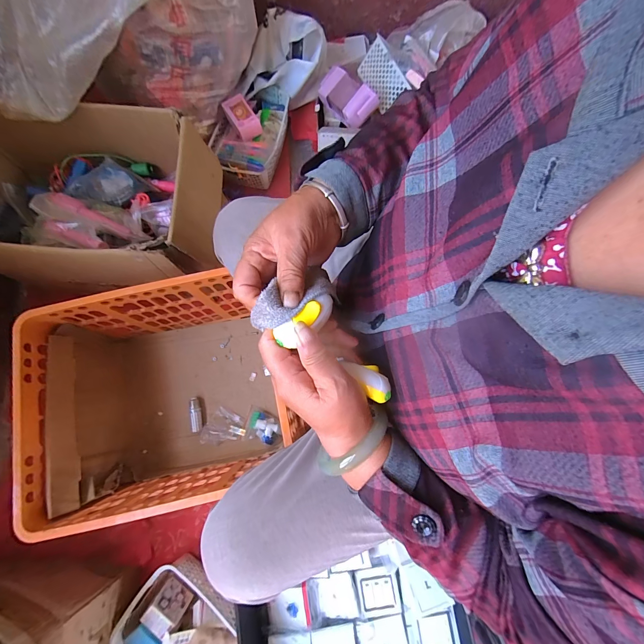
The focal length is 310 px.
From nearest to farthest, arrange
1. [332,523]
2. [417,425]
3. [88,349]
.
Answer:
1. [417,425]
2. [332,523]
3. [88,349]

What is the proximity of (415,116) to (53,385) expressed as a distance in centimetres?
77.2

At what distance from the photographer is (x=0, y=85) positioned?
2.025 feet

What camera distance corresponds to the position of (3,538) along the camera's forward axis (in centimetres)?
78.3

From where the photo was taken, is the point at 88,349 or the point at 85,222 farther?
the point at 88,349

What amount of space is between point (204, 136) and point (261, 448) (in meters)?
0.882

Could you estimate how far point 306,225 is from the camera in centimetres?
24.6

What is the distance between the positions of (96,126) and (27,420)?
2.207 feet

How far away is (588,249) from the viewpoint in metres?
0.152

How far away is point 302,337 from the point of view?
0.770 feet

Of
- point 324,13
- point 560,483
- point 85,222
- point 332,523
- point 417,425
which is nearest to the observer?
point 560,483

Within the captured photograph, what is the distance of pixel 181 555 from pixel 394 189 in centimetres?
89.9

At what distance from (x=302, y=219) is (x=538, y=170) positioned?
15.8cm

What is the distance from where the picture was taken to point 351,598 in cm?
64.0

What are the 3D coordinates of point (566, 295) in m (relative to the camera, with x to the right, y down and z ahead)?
(0.110, -0.012, 0.138)

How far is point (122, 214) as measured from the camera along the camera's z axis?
2.376ft

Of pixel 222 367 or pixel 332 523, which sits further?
pixel 222 367

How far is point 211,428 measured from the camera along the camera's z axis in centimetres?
77.6

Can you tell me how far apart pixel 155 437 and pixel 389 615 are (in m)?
0.663

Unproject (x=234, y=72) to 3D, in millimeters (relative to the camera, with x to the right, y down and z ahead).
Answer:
(-225, -642, 790)

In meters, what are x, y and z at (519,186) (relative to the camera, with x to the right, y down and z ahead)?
(0.095, -0.065, 0.147)

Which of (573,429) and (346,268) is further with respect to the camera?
(346,268)

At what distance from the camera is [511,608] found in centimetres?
22.9
